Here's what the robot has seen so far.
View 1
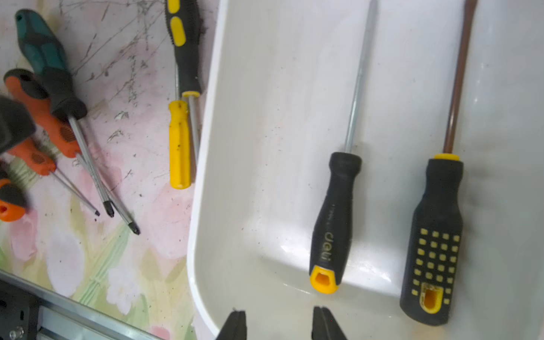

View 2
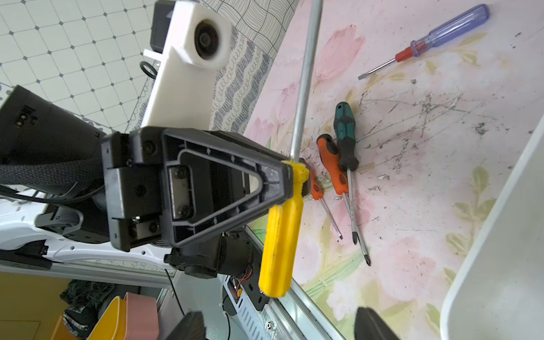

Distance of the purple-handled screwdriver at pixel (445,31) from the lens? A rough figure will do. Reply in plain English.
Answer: The depth is 32 cm.
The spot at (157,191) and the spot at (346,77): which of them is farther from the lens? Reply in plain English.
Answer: The spot at (346,77) is the more distant one.
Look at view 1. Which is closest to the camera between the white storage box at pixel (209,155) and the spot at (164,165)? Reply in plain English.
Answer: I'd say the white storage box at pixel (209,155).
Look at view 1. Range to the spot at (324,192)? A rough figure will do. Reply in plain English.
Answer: That's 19 cm.
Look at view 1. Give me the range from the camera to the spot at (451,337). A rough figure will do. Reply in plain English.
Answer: The camera is 13 cm from the spot at (451,337).
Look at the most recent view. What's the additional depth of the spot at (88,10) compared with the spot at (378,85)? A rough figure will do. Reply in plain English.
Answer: Close to 14 cm.
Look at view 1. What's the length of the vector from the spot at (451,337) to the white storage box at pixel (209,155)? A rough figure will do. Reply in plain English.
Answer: Close to 16 cm.
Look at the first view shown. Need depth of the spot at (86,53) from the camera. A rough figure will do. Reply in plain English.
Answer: The camera is 26 cm from the spot at (86,53).
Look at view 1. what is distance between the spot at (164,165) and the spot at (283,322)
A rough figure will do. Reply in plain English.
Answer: ~16 cm
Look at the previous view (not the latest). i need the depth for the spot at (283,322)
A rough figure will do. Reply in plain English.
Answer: Roughly 16 cm.
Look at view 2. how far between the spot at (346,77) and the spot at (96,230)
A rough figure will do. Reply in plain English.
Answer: Just about 42 cm.
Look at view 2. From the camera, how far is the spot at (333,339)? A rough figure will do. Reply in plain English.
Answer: The camera is 31 cm from the spot at (333,339).
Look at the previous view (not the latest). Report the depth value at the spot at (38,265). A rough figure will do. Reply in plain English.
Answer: Roughly 29 cm.
